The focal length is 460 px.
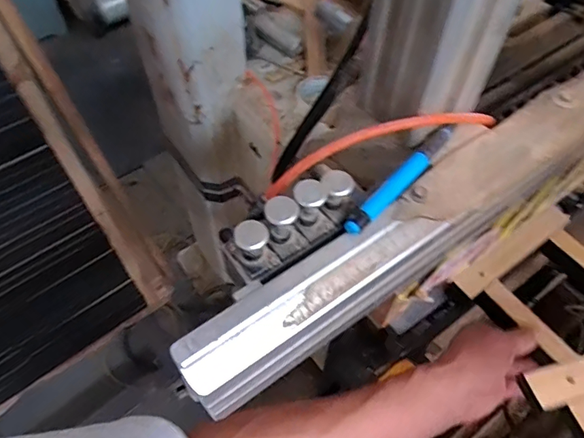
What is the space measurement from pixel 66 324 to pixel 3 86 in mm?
447

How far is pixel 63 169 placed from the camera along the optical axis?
1.686 feet

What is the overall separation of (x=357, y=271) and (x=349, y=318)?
0.170 feet

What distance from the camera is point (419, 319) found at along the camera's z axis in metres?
0.516

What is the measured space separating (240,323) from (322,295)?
1.98 inches

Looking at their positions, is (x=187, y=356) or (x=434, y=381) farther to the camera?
(x=434, y=381)

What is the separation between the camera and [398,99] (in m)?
0.309

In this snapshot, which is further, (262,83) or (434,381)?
(262,83)

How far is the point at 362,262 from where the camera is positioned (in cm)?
27.9

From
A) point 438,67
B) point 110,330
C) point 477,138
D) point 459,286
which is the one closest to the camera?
point 438,67

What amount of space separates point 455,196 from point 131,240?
51.3cm

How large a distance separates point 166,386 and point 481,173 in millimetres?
1322

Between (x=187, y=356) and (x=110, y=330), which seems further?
(x=110, y=330)

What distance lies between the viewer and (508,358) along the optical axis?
432 mm

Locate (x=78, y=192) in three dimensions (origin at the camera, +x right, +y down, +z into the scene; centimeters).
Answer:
(-25.5, -3.2, 55.2)

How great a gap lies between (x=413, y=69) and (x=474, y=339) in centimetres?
28.2

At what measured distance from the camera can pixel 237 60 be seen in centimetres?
82.2

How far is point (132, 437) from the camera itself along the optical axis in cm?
32.6

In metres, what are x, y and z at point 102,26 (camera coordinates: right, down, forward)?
(-0.994, -1.006, 2.423)

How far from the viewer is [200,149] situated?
1014 mm

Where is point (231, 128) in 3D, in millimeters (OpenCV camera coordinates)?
(-127, -188, 968)

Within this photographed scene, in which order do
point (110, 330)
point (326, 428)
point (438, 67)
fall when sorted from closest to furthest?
1. point (438, 67)
2. point (326, 428)
3. point (110, 330)

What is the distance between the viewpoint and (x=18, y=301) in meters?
0.626
